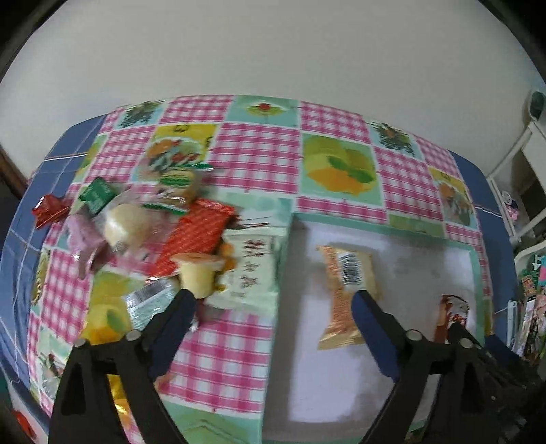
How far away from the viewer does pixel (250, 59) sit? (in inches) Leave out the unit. 10.5
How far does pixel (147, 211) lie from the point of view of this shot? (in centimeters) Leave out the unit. 21.1
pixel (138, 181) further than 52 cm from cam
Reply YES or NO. NO
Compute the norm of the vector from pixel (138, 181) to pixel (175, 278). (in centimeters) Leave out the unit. 17.3
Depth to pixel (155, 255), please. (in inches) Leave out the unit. 8.4
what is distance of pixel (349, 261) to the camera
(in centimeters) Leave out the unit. 18.2
